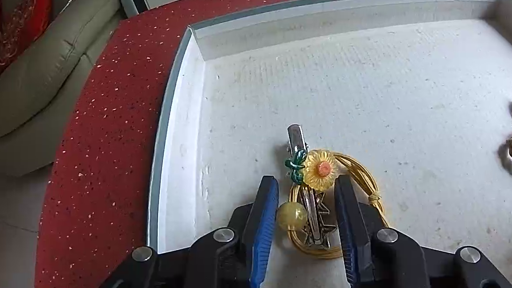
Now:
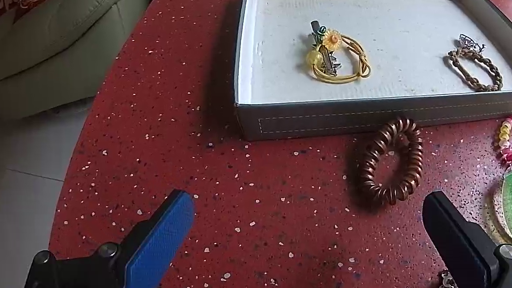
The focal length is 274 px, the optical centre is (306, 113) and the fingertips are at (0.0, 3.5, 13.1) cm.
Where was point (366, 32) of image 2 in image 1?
[376, 123]
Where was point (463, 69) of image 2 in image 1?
out of view
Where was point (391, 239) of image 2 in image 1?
out of view
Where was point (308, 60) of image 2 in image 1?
[278, 221]
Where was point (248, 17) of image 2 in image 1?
[181, 119]
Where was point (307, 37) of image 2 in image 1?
[279, 150]
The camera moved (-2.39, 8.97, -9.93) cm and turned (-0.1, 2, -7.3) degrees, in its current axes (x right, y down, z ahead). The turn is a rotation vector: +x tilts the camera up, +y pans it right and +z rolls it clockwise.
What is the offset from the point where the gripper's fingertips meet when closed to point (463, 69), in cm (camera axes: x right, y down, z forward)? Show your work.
Match in image 1: out of view, so can't triangulate
Depth ≈ 21.8 cm
Right of the camera ≈ 14.3 cm
Down from the camera ≈ -4.0 cm
From the fingertips = (right, down, depth) - fingertips = (14.3, -4.0, 21.8) - (0.0, 3.5, 13.1) = (14.3, -7.5, 8.7) cm
Between the fingers? no
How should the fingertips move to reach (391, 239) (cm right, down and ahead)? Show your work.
Match in image 1: out of view, so can't triangulate
Depth ≈ 14.0 cm
Right of the camera ≈ 4.9 cm
Down from the camera ≈ 7.2 cm
From the fingertips = (right, down, depth) - fingertips = (4.9, 7.2, 14.0) - (0.0, 3.5, 13.1) = (4.9, 3.7, 0.9) cm
Between the fingers? no
